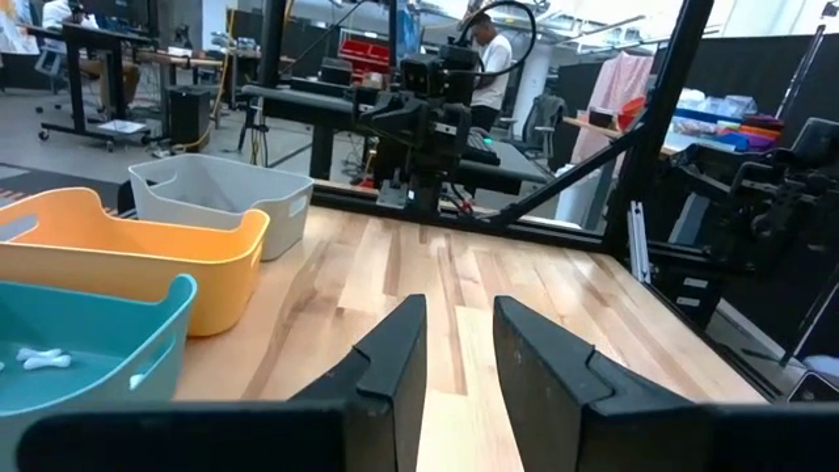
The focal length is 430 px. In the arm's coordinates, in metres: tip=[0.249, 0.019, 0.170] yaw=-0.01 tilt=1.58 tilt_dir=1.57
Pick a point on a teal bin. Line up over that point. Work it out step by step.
Teal bin: pixel (121, 334)
Where the gripper would land: below the picture
Error right in the picture ≈ -0.212 m
Error up in the picture ≈ 0.172 m
Picture right, in the arm's axes = (cos(yaw), sin(yaw)) = (cos(-0.01), sin(-0.01)) = (1.000, -0.010)
Picture up, in the arm's axes = (-sin(yaw), cos(yaw)) = (0.010, 1.000)
Move = error right * picture right + error up * picture up = -0.212 * (1.000, -0.010) + 0.172 * (0.010, 1.000) = (-0.210, 0.174) m
Goal = tip + move = (0.249, 0.019) + (-0.210, 0.174) = (0.039, 0.193) m
Length of the move = sqrt((-0.210)^2 + 0.174^2) = 0.273 m
Lined up before the move (within 0.02 m)? 0.273 >= 0.02, so no
